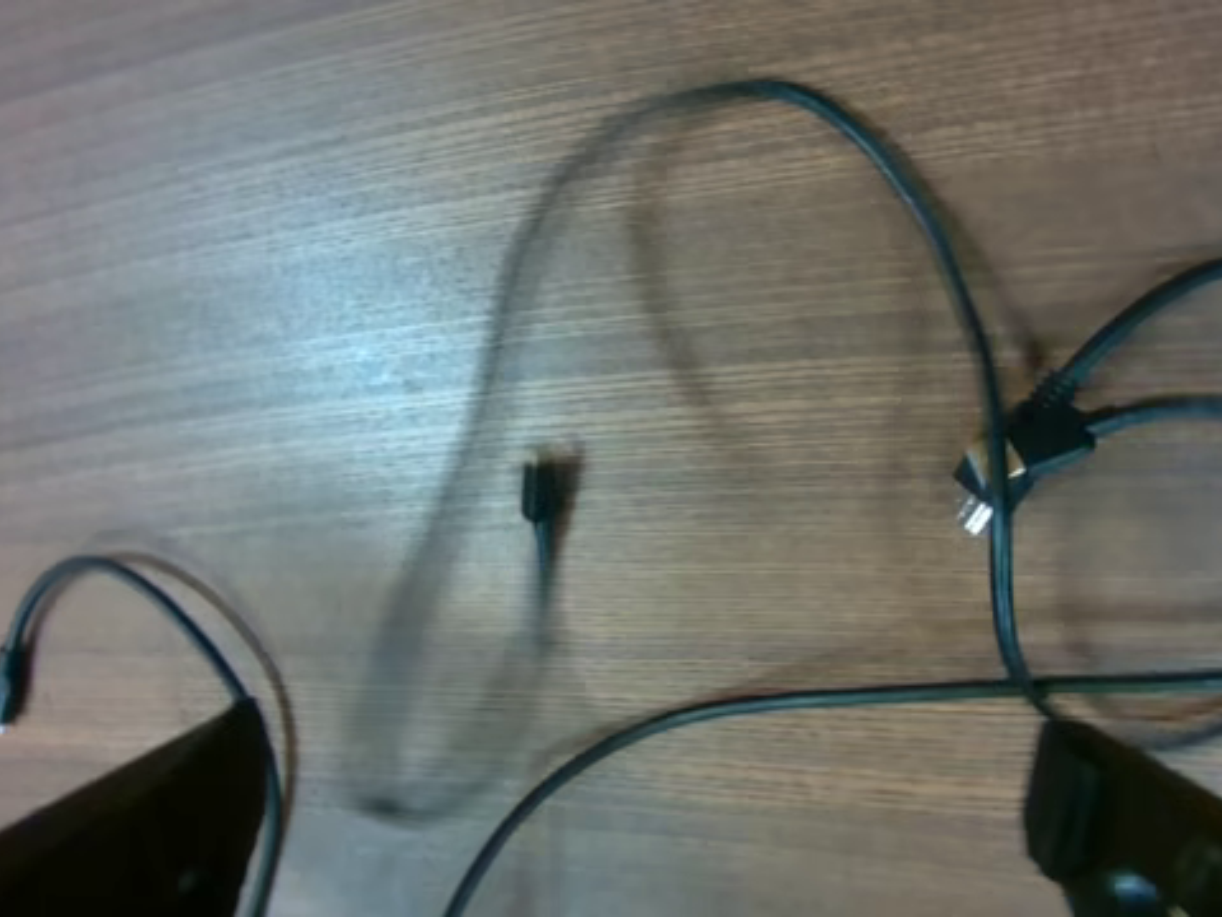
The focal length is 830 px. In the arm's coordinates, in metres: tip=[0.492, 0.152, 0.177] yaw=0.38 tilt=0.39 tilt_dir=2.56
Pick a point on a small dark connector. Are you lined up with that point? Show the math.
Small dark connector: at (1050, 434)
Spot straight below the gripper: (790, 503)
Gap right in the image ≈ 0.077 m
Gap up in the image ≈ 0.025 m
Image right, in the arm's axes = (cos(yaw), sin(yaw)) = (cos(0.38), sin(0.38)) = (0.929, 0.371)
Image up, in the arm's axes = (-sin(yaw), cos(yaw)) = (-0.371, 0.929)
Move = gap right × image right + gap up × image up = 0.077 × (0.929, 0.371) + 0.025 × (-0.371, 0.929) = (0.062, 0.052) m
New position = tip + move = (0.492, 0.152) + (0.062, 0.052) = (0.554, 0.204) m
Distance to move = √(0.062² + 0.052²) = 0.081 m
Lined up (within 0.02 m)? 0.081 ≥ 0.02, so no
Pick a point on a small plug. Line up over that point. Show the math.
Small plug: at (8, 676)
Spot straight below the gripper: (790, 503)
Gap right in the image ≈ -0.349 m
Gap up in the image ≈ -0.094 m
Image right, in the arm's axes = (cos(yaw), sin(yaw)) = (cos(0.38), sin(0.38)) = (0.929, 0.371)
Image up, in the arm's axes = (-sin(yaw), cos(yaw)) = (-0.371, 0.929)
Move = gap right × image right + gap up × image up = -0.349 × (0.929, 0.371) + (-0.094) × (-0.371, 0.929) = (-0.289, -0.217) m
New position = tip + move = (0.492, 0.152) + (-0.289, -0.217) = (0.203, -0.065) m
Distance to move = √((-0.289)² + (-0.217)²) = 0.361 m
Already lined up (within 0.02 m)? 0.361 ≥ 0.02, so no
